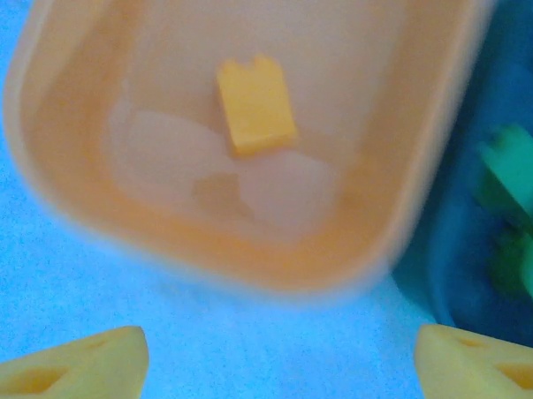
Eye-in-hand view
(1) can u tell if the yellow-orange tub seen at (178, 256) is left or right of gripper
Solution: left
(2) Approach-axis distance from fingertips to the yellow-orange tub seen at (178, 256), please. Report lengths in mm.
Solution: 76
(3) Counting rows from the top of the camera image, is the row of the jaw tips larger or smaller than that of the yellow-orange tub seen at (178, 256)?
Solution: larger
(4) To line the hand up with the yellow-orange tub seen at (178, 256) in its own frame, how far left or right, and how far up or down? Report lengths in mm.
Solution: left: 49 and down: 21
